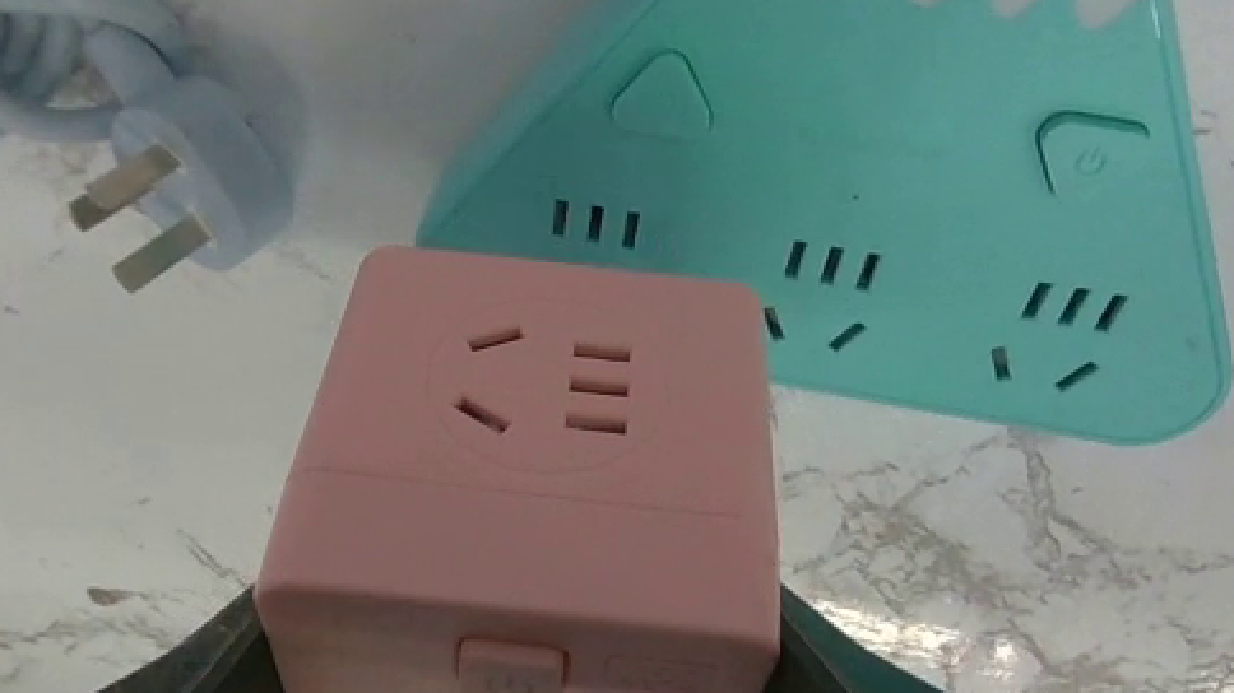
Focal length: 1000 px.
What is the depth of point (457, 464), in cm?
11.8
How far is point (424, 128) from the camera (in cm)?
20.7
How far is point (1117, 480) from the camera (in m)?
0.223
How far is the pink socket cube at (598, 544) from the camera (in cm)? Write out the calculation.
Real size ≈ 5.7 cm
Opposite edges: (280, 507), (776, 565)
Size in pixels = √((776 - 280)² + (565 - 507)²) = 499 px
Depth = focal length × real size / size in pixels = 1000 × 5.7 / 499 = 11.4 cm
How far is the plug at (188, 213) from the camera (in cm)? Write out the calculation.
Real size ≈ 3.5 cm
Opposite edges: (122, 111), (225, 269)
Size in pixels = √((225 - 122)² + (269 - 111)²) = 189 px
Depth = focal length × real size / size in pixels = 1000 × 3.5 / 189 = 18.5 cm
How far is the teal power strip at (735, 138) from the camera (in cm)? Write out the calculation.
Real size ≈ 11.4 cm
Opposite edges: (478, 138), (1191, 138)
Size in pixels = 1191 - 478 = 713 px
Depth = focal length × real size / size in pixels = 1000 × 11.4 / 713 = 16.0 cm
